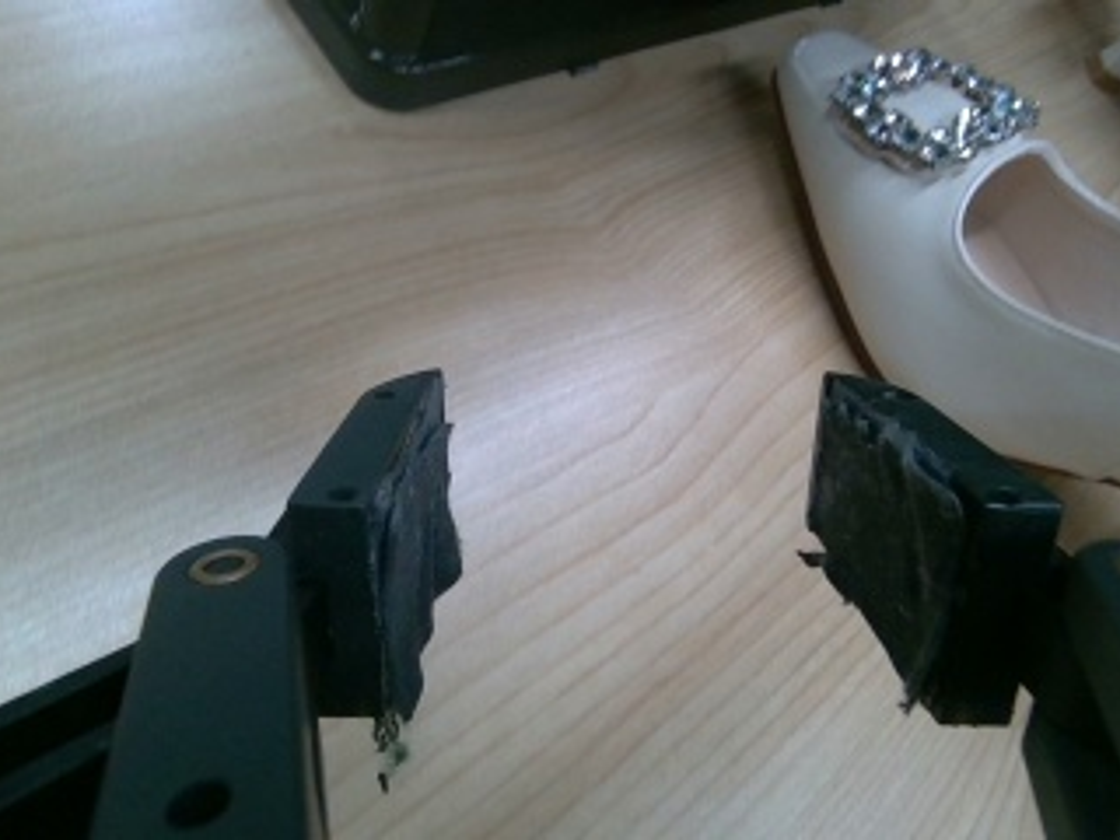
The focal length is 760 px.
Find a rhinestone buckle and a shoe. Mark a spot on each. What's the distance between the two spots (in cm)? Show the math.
Rhinestone buckle: at (918, 148), depth ≈ 19.2 cm
Shoe: at (1048, 383), depth ≈ 17.6 cm
Gap in the image plane ≈ 6.5 cm
Depth gap = 19.2 − 17.6 = 1.6 cm
Straight-line distance = √(gap in the image plane² + depth gap²) = √(6.5² + 1.6²) = 6.7 cm
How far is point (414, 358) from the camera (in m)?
0.166
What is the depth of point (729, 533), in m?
0.175
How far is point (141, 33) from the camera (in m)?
0.176
